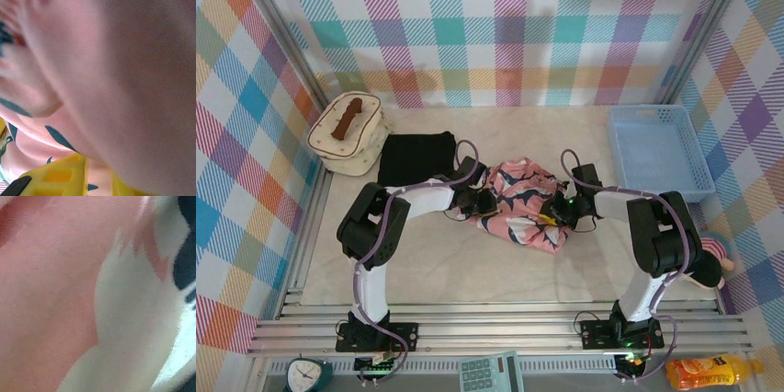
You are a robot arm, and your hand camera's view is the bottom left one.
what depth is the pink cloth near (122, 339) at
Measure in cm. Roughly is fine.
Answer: ~8 centimetres
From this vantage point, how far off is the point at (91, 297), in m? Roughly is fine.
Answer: ~0.07 metres
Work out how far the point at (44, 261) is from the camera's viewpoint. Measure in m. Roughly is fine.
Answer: ~0.07 metres
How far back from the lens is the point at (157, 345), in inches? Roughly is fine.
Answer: ~3 inches
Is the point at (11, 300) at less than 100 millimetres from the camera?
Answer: Yep
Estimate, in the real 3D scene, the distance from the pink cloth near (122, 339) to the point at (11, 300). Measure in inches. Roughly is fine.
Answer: ~1 inch
